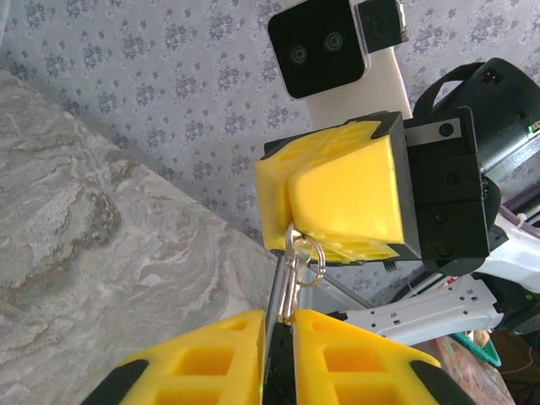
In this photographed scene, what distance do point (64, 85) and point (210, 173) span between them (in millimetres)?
340

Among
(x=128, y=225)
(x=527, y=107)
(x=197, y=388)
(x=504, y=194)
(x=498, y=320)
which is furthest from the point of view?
(x=504, y=194)

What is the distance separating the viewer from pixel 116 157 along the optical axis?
62.0 cm

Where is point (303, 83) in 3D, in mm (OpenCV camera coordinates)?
(17, -58, 161)

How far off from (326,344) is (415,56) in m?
0.609

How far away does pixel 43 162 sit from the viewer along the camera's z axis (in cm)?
51.1

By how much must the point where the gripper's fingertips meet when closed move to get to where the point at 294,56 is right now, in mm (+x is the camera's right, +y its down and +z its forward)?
(11, -103, 62)

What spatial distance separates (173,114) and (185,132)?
1.64 inches

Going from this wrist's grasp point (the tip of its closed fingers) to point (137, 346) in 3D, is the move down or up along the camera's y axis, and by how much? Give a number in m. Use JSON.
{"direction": "down", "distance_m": 0.145}

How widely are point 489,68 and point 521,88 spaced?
0.065 ft

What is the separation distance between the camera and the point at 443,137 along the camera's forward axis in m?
0.131

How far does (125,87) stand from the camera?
64.4cm

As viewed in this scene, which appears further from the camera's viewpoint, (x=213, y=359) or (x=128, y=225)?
(x=128, y=225)

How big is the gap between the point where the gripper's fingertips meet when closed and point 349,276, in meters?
0.716

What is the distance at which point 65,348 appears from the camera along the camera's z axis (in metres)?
0.362

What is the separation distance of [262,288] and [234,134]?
303 mm

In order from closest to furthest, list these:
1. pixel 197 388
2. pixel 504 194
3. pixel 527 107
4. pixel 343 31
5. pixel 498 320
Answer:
1. pixel 197 388
2. pixel 343 31
3. pixel 527 107
4. pixel 498 320
5. pixel 504 194

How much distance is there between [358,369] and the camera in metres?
0.071

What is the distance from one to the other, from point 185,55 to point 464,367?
2.916 ft

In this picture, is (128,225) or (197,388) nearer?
(197,388)

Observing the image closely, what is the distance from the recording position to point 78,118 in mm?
689

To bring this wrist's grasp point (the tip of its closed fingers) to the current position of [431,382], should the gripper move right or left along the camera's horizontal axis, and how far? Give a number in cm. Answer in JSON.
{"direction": "right", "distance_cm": 2.6}

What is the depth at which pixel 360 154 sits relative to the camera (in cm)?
8.4

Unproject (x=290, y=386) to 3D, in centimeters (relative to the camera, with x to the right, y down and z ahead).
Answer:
(2.9, 23.8, 42.5)

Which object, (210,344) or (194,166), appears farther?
(194,166)

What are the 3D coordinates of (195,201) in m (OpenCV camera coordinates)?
(-0.149, -0.003, 0.675)

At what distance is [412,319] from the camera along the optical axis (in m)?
0.410
